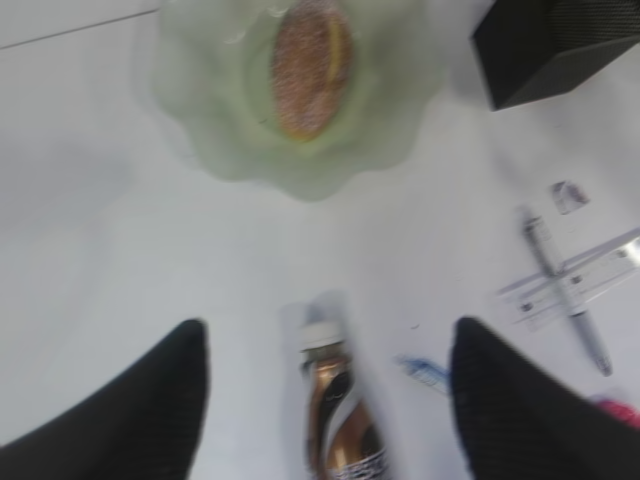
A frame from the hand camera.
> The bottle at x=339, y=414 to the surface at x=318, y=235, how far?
0.140 m.
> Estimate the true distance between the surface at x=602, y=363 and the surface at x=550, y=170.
0.164 m.
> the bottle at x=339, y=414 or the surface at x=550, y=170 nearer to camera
The bottle at x=339, y=414.
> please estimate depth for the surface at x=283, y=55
0.361 m.
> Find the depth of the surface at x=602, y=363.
0.402 m.
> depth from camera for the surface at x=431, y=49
0.375 m.
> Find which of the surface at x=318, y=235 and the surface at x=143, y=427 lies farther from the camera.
The surface at x=318, y=235.
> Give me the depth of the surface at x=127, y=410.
0.080 m.
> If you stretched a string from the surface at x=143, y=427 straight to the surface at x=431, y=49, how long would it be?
0.356 m.
